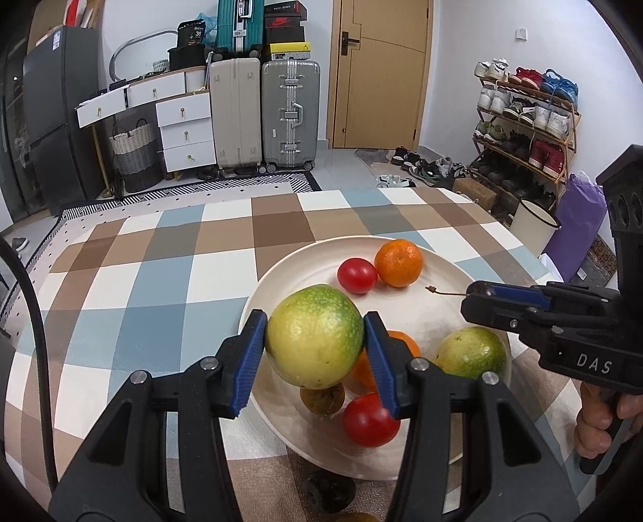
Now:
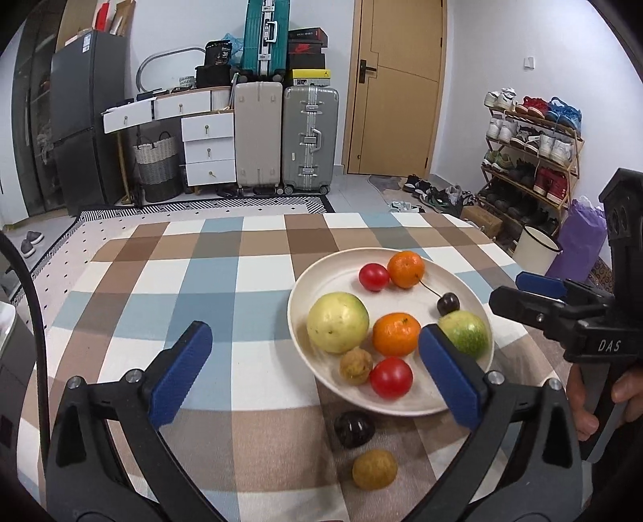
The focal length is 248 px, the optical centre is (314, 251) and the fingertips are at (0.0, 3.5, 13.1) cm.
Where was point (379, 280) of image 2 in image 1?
[364, 280]
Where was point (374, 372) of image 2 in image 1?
[349, 413]
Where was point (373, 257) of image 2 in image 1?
[356, 248]
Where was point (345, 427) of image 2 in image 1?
[313, 491]
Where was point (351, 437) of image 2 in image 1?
[321, 501]
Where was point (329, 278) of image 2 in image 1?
[301, 278]
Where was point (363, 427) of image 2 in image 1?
[337, 486]
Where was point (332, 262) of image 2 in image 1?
[304, 257]
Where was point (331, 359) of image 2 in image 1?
[297, 394]
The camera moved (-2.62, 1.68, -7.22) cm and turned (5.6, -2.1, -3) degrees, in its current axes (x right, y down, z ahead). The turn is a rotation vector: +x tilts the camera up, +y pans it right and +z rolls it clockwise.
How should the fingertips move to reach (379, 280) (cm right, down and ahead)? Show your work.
Same point in image 1: (364, 280)
Lens distortion: small
Corrected for the turn = (364, 280) rotated by (-5.6, 2.1, 3) degrees = (372, 308)
Shift in y = 308 - 280 = 28 px
Pixels from centre = 308 - 251 = 57 px
Depth = (focal length * move down - pixels from centre * move ahead) / shift = (248 * 1.68 - 57 * (-7.22)) / 28 = (416.64 - (-411.54)) / 28 = 828.18 / 28 = 29.6 cm
Right of the camera: about 7.9 cm
Down from the camera: about 3.6 cm
Offset = (right, down, depth) - fingertips = (7.9, 3.6, 29.6) - (0.0, 3.5, 13.1) = (7.9, 0.1, 16.5) cm
Is that point where the fingertips would close? no
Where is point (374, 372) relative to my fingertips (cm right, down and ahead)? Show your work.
Same point in image 1: (349, 413)
Lens distortion: too large to triangulate
Estimated depth: about 18.4 cm
Right of the camera: about 4.9 cm
Down from the camera: about 10.0 cm
Offset = (right, down, depth) - fingertips = (4.9, 10.0, 18.4) - (0.0, 3.5, 13.1) = (4.9, 6.5, 5.3) cm
Is that point where the fingertips would close? no
